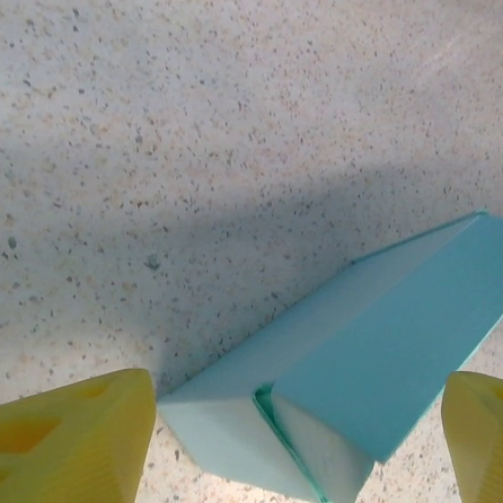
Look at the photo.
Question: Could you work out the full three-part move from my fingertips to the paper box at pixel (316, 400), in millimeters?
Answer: right by 5mm, down by 26mm, forward by 21mm

